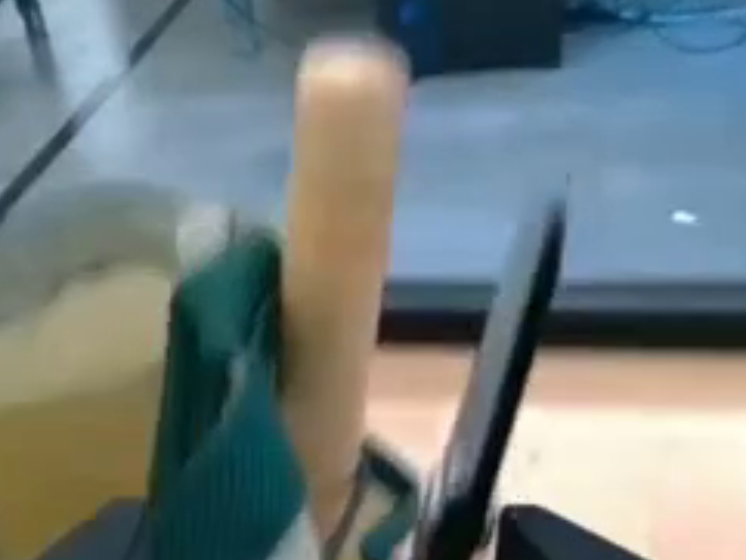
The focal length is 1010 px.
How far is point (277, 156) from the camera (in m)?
2.490
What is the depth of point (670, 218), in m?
1.960
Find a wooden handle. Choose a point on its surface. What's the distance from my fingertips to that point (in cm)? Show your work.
Where the fingertips would meet: at (338, 548), depth ≈ 10.9 cm
Wooden handle: at (342, 289), depth ≈ 16.8 cm
Forward = object depth − fingertip depth = 16.8 − 10.9 = 5.9 cm
Right of the fingertips ≈ 0.6 cm
Down from the fingertips ≈ -3.3 cm
Total distance = √(forward² + right² + down²) = √(5.9² + 0.6² + (-3.3)²) = 6.8 cm
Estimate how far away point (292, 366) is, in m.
0.173
